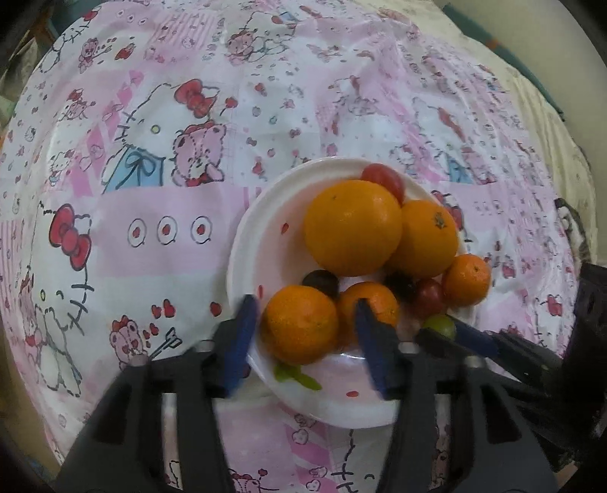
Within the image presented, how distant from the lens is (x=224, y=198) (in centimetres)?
14.9

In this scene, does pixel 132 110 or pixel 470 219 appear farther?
pixel 470 219

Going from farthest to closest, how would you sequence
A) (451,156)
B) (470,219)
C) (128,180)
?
(451,156)
(470,219)
(128,180)

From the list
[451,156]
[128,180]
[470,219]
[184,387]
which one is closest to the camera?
[184,387]

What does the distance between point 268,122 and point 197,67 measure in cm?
12.9

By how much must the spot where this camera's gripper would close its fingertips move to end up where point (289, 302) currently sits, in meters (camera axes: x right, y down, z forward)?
(-0.007, -0.005, -0.013)

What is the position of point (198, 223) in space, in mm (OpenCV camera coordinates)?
(-68, -13, 140)

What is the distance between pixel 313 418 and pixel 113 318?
0.135 m

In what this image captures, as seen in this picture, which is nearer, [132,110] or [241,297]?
[241,297]

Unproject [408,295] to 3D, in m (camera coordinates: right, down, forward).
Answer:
(0.077, 0.038, 0.159)

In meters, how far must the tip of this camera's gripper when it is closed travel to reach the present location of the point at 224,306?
0.049

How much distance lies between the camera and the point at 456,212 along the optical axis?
20.1cm

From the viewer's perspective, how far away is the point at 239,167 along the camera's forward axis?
15.9cm

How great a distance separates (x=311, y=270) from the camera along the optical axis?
0.529 ft

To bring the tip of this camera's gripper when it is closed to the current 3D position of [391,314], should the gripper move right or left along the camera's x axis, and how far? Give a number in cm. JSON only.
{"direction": "right", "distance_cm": 5.4}

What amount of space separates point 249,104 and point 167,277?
150 mm

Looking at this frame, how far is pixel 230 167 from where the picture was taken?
15.6 cm

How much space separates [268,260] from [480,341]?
6.40 inches

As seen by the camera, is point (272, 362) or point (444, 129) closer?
point (272, 362)

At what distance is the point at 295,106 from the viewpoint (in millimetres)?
180

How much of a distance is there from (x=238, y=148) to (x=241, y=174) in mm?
23

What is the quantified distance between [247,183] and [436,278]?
159mm

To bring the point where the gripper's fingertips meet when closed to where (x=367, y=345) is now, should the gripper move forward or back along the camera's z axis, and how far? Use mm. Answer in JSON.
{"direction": "back", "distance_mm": 48}

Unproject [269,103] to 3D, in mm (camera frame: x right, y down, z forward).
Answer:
(-30, -120, 174)

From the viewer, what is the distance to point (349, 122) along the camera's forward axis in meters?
0.201

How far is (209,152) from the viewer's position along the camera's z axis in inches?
6.03

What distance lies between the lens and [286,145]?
0.172 metres
